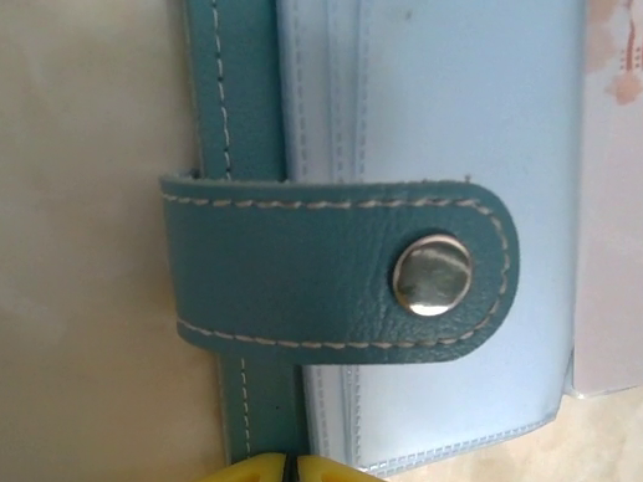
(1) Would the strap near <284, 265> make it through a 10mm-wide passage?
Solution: no
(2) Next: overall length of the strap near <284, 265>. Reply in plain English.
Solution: Maybe 44mm.
